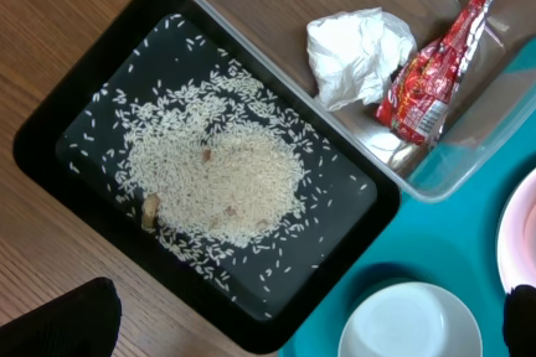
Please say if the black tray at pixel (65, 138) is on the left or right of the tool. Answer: My answer: left.
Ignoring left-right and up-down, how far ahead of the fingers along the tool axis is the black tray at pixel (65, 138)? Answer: Roughly 9.8 inches ahead of the tips.
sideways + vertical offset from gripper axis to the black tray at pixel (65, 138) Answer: You'd move 8.6 inches to the left and 2.6 inches down.
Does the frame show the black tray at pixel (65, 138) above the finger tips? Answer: Yes.
